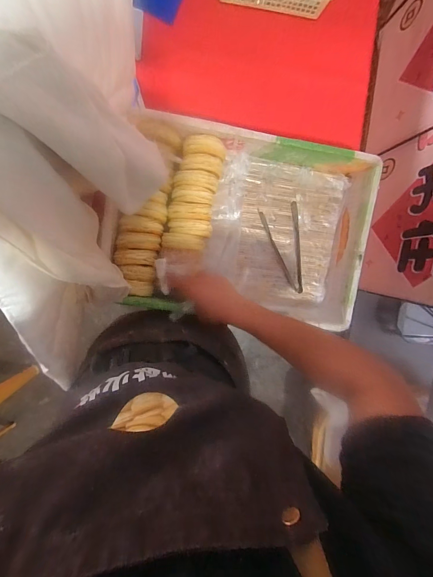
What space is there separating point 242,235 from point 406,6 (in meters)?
1.051

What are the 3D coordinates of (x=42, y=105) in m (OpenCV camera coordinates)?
(-0.151, -0.158, 0.250)

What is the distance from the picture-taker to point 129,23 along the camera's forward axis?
1.487 feet

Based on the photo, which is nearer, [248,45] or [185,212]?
[185,212]

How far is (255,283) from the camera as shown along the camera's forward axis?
771 millimetres

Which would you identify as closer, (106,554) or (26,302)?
(106,554)

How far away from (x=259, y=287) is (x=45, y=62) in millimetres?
619

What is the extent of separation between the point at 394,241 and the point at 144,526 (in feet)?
3.241

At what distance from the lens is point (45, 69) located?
242mm

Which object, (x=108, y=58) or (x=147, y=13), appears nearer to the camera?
(x=108, y=58)

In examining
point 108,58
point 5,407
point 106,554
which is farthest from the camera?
point 5,407

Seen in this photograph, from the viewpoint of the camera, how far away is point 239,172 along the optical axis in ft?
2.385

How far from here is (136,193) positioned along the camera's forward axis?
0.446 metres

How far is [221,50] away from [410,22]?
0.703m

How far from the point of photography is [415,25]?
93.5cm

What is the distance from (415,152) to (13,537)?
3.819 feet

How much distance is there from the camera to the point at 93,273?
0.443m

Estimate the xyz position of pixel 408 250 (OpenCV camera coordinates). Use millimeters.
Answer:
(564, -111, 851)

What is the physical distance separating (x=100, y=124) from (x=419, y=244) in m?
0.862

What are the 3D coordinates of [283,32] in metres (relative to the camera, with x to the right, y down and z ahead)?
(0.177, -0.671, 0.757)

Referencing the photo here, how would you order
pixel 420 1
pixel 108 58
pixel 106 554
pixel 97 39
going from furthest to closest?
pixel 420 1
pixel 108 58
pixel 97 39
pixel 106 554

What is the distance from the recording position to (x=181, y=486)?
235 millimetres

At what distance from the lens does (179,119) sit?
60.6cm
